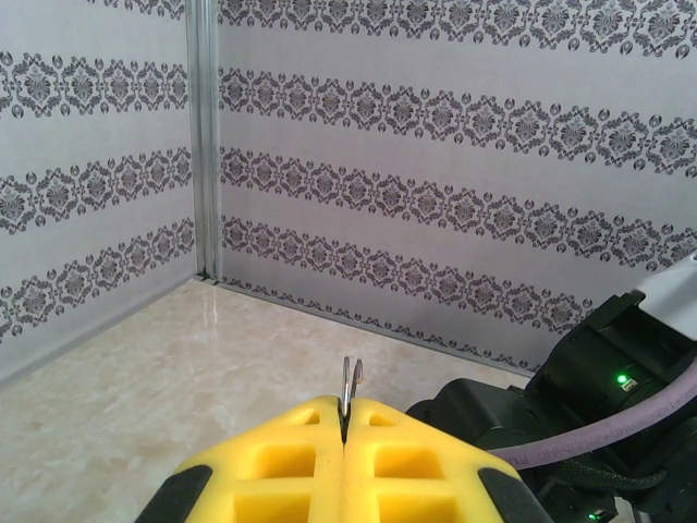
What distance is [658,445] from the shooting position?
0.199 metres

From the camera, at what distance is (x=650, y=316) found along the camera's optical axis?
0.224 m

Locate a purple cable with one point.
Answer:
(610, 430)

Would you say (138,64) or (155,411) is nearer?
(155,411)

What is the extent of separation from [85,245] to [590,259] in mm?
739

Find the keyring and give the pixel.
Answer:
(356, 379)

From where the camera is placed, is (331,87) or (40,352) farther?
(331,87)

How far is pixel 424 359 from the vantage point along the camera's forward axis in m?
0.647

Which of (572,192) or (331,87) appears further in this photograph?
(331,87)

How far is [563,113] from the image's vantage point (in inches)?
22.56

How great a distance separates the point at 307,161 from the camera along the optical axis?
73.6 centimetres

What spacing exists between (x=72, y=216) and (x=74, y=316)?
15.1 centimetres

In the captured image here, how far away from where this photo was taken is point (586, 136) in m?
0.573

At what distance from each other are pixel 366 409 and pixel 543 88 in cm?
61.5

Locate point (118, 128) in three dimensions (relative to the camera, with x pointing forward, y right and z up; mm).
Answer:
(624, -328, 201)

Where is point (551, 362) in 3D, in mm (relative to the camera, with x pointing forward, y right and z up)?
(253, 125, -58)

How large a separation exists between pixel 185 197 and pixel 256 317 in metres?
0.272

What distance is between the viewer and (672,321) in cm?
21.6

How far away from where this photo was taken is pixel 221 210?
0.841 metres
